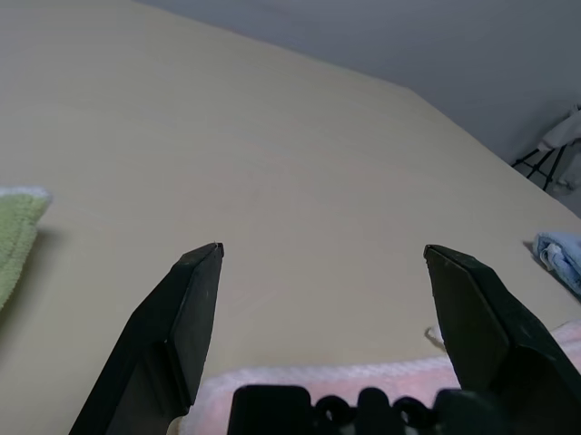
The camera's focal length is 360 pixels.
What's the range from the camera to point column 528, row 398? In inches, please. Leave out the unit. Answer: 2.9
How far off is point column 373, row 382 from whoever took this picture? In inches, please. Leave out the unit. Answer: 9.0
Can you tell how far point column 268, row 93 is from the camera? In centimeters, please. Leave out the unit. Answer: 58.7
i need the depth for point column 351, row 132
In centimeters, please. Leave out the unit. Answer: 58.7
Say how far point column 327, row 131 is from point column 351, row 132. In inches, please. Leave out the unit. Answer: 2.3
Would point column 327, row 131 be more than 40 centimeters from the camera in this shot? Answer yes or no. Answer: yes
